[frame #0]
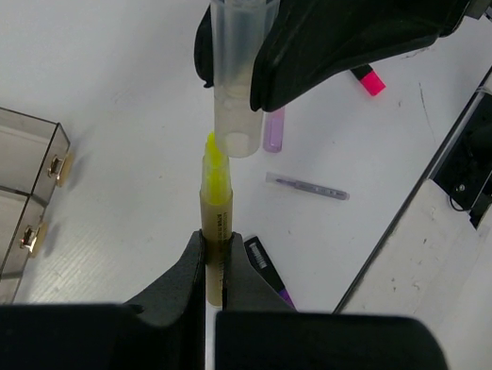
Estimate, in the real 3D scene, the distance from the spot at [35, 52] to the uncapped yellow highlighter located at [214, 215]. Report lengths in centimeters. 43.7 centimeters
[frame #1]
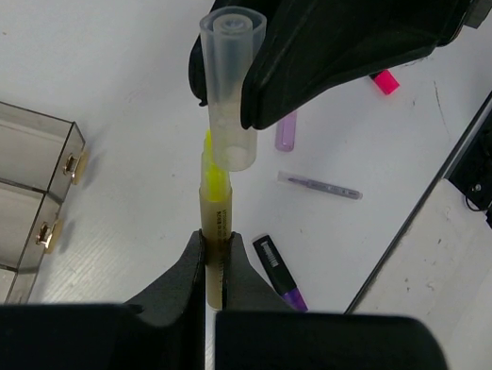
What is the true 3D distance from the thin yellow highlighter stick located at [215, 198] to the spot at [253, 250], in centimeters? 35.0 centimeters
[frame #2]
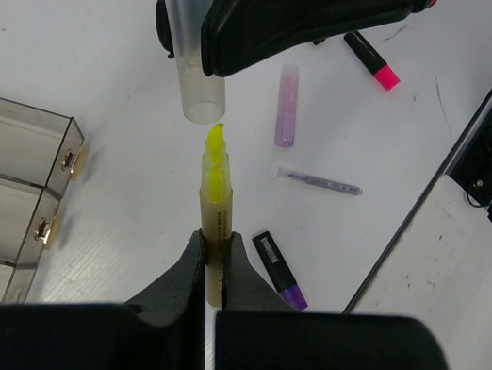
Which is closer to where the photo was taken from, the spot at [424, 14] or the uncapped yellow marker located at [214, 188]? The uncapped yellow marker located at [214, 188]
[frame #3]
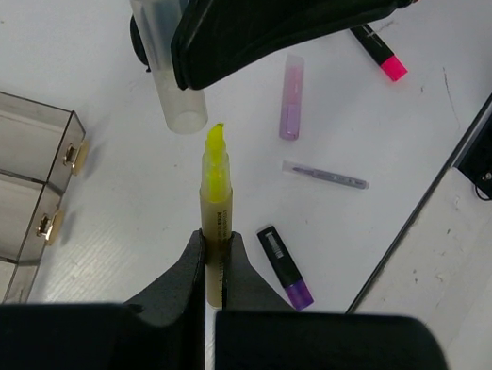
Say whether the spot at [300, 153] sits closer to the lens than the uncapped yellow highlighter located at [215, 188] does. No
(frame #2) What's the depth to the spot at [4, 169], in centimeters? 41.1 centimeters
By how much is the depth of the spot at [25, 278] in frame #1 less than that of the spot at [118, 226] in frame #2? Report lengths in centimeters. 6.6 centimeters
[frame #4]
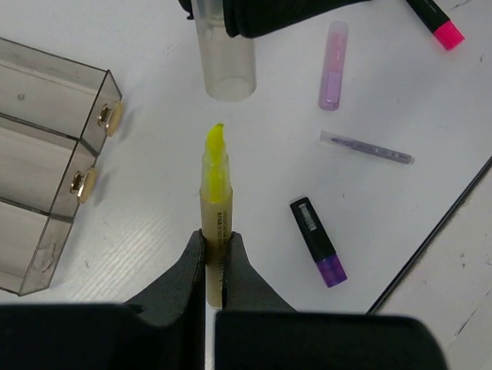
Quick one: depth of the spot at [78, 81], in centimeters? 43.6 centimeters
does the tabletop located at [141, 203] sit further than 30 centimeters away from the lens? Yes
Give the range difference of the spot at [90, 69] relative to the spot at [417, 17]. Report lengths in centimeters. -11.8 centimeters
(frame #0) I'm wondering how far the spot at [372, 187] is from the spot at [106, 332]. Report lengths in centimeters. 53.4 centimeters
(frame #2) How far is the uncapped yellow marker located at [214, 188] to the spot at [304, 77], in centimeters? 44.5 centimeters
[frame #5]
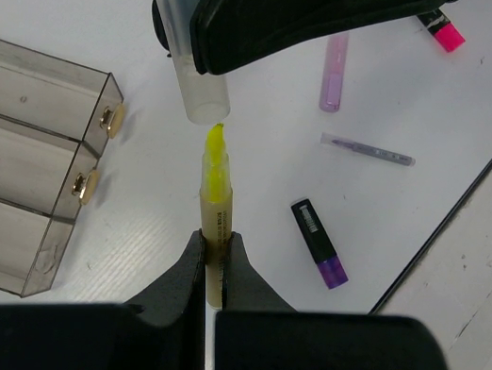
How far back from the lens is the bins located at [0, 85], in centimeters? 42.7 centimeters
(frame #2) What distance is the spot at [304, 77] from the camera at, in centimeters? 52.9 centimeters
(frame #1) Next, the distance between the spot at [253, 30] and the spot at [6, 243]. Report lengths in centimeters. 42.7 centimeters
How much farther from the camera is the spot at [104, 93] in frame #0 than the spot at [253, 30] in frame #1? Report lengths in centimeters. 37.6 centimeters
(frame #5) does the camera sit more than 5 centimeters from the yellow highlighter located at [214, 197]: Yes
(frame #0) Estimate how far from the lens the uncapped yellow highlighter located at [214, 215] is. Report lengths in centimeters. 12.2 centimeters
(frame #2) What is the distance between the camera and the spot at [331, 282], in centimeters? 47.5 centimeters
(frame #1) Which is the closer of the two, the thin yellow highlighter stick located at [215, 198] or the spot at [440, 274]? The thin yellow highlighter stick located at [215, 198]
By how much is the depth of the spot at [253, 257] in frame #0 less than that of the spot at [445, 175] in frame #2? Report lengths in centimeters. 9.4 centimeters
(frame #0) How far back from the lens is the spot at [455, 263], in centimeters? 55.1 centimeters
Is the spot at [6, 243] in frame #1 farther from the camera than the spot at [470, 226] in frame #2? No
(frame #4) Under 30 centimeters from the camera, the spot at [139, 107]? No
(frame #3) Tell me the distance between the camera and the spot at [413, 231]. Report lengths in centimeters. 50.4 centimeters
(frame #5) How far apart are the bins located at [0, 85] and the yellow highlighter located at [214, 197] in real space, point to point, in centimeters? 43.5 centimeters
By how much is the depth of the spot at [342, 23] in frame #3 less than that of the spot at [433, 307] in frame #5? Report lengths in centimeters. 32.1 centimeters
